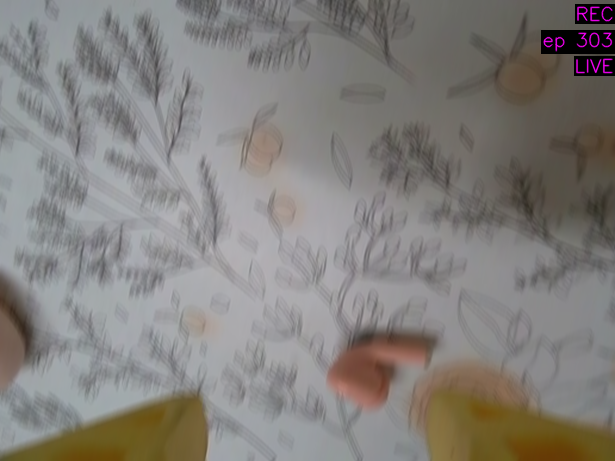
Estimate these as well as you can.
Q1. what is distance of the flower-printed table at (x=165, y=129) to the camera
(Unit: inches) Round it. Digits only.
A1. 5

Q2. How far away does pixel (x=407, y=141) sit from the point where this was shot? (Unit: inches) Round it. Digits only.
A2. 5

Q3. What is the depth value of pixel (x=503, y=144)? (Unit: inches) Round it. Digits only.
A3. 5

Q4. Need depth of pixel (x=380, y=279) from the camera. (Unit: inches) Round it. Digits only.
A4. 5

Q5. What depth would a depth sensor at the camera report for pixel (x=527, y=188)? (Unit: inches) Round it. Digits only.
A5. 5

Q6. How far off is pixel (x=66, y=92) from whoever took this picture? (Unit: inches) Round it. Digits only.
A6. 5

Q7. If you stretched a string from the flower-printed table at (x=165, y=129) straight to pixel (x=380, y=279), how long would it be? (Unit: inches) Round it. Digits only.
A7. 3

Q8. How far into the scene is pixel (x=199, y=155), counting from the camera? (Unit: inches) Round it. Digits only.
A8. 5

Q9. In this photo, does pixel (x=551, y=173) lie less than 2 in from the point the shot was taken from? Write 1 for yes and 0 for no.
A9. 0

